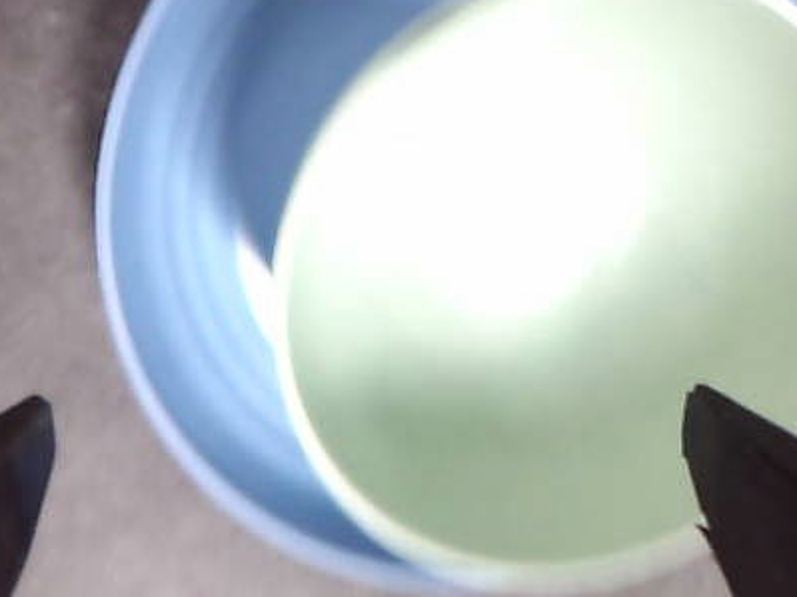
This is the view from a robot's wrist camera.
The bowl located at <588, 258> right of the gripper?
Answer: Yes.
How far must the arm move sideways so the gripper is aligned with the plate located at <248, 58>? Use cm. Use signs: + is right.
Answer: -2.9
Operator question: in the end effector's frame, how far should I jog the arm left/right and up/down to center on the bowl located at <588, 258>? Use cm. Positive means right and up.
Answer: 5.5, -2.6
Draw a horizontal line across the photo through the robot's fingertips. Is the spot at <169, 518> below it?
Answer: Yes.
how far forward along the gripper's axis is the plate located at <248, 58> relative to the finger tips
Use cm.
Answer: 9.8
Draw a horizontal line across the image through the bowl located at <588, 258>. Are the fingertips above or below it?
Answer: Below.
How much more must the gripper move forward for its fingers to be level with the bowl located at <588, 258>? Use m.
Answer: 0.110
